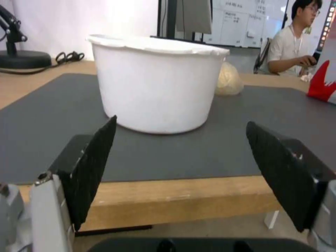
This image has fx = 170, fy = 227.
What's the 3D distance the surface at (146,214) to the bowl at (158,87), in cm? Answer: ~10.7 cm
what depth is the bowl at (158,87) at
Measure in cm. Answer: Estimated at 20.4 cm.
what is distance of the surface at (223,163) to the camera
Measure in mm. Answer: Maybe 202 mm.
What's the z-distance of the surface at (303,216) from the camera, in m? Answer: 0.074 m from the camera.
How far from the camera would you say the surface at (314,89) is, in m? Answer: 0.521 m.
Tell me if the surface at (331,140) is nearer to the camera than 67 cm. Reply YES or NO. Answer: YES
